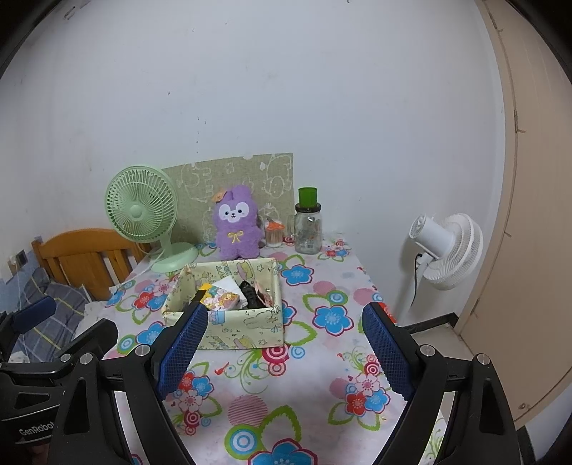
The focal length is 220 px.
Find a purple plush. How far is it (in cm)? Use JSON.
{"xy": [239, 234], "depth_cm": 61.5}
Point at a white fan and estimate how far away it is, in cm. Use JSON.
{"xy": [451, 244], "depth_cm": 58.9}
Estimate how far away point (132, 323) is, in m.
0.399
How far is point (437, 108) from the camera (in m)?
0.568
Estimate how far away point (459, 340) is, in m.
0.975
